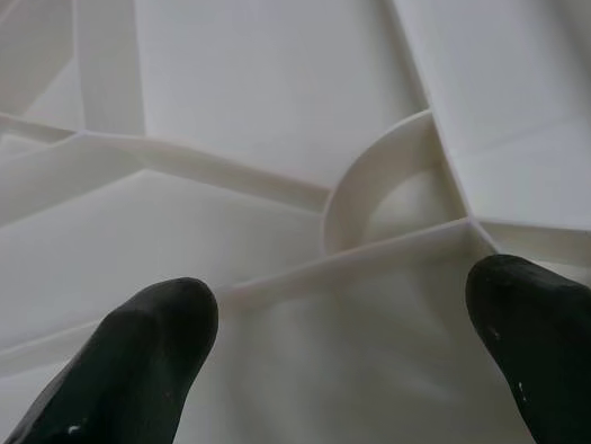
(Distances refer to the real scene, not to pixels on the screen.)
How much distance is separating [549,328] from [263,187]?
9.3cm

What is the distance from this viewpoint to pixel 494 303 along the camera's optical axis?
8.8 centimetres

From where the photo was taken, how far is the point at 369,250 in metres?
0.125

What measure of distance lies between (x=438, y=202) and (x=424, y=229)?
0.010 m

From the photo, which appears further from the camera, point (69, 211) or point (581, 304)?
point (69, 211)

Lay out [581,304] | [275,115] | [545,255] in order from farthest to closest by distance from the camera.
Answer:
[275,115] → [545,255] → [581,304]

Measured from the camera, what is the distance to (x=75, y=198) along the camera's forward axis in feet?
0.579

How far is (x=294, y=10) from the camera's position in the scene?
0.546ft

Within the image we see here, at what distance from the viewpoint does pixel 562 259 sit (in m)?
0.110

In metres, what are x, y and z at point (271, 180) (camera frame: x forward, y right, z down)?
(0.142, -0.007, -0.013)

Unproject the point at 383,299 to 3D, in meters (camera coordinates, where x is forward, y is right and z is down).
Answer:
(0.125, 0.024, 0.021)

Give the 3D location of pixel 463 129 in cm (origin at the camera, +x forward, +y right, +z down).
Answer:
(12.8, 4.7, -2.6)

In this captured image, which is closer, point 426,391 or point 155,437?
point 155,437

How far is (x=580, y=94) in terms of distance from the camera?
4.85 inches

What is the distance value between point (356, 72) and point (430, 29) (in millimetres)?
26

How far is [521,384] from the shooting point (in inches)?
3.06

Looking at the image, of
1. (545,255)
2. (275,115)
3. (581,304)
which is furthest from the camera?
(275,115)

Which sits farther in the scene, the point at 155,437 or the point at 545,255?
the point at 545,255

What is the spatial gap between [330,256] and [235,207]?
3.8 centimetres

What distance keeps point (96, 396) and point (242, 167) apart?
0.311ft

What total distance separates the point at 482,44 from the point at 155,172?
0.380ft

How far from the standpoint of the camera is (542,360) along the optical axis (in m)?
0.072

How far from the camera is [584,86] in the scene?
0.404 feet
